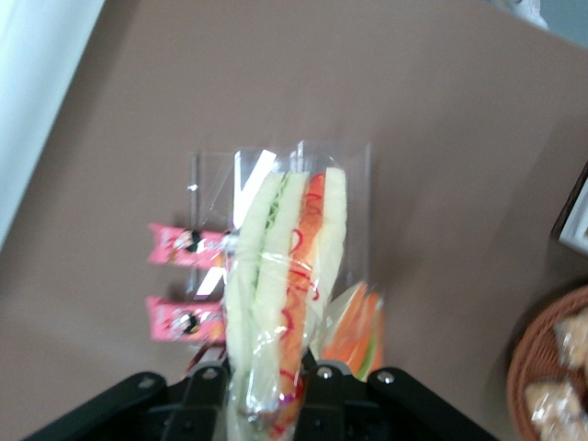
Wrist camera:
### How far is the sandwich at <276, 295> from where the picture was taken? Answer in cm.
It's 14.0 cm away.

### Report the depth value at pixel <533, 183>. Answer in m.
About 0.500 m from the camera.

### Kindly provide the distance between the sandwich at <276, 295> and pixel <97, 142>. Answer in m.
The distance is about 0.519 m.

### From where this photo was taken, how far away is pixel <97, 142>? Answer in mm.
About 538 mm.

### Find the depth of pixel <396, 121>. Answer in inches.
Somewhere near 20.0 in.

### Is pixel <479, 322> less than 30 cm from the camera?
No

